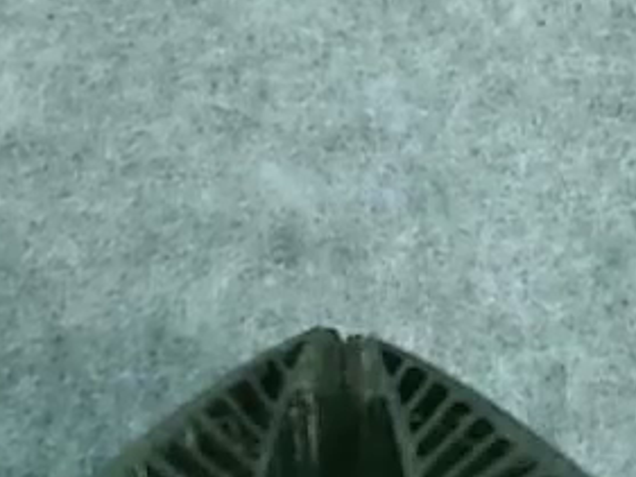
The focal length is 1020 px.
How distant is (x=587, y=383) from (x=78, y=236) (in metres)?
0.092

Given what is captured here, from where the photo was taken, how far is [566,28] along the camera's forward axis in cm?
18.8

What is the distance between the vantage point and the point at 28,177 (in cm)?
19.1

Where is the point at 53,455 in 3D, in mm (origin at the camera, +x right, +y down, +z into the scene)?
(-42, 35, 174)

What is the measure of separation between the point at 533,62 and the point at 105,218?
8.3 centimetres

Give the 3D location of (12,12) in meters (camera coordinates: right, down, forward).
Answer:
(-0.059, -0.044, 0.202)

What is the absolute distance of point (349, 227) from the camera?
7.15 inches

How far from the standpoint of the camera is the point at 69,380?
17.8 cm

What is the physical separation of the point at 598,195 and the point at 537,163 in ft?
0.040

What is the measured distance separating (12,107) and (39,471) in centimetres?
6.7

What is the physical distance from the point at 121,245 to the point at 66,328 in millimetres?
17

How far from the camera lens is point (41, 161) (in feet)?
0.628

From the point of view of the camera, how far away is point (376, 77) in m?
0.189

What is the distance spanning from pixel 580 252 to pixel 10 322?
99mm

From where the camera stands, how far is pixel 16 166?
0.192m

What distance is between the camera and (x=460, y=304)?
0.175 m

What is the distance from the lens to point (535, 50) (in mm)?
187

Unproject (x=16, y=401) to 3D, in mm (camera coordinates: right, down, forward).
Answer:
(-49, 27, 178)
